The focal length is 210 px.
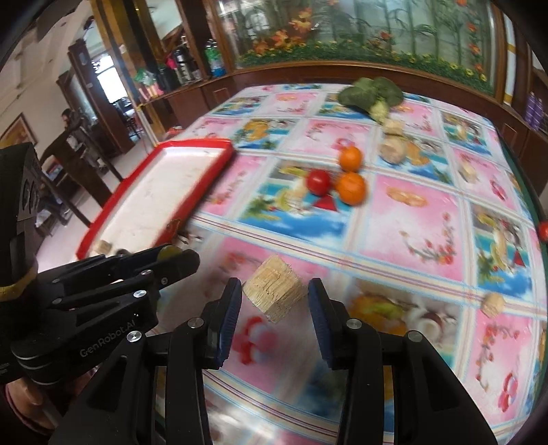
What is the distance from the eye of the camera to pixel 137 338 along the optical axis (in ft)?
0.203

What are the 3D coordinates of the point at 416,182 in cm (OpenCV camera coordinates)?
(18.9, -6.1, 22.4)

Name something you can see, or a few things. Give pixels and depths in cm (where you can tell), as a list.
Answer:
- tan cut block [275,293]: 11.1 cm
- red tomato [318,182]: 22.8 cm
- small red fruit [543,228]
- leafy green vegetable [371,92]: 30.3 cm

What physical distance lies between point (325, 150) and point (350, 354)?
0.290 meters

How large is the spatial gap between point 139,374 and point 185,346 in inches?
0.83

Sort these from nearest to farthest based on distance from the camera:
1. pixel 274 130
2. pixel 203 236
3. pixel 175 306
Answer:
pixel 175 306
pixel 203 236
pixel 274 130

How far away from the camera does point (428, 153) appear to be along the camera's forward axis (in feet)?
0.837

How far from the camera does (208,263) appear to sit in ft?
0.717

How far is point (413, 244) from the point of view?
17.9cm

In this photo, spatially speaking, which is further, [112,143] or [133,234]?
[112,143]

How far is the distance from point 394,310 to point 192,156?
0.397 metres

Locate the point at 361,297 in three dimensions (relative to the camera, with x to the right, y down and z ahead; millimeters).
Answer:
(77, 59, 164)

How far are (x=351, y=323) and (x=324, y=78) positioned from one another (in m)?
1.306

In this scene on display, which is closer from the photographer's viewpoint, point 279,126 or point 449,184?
point 449,184

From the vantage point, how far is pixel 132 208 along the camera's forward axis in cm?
31.5

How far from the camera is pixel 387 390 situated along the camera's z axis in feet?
0.354

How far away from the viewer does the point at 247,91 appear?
566mm

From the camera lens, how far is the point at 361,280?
0.173 m
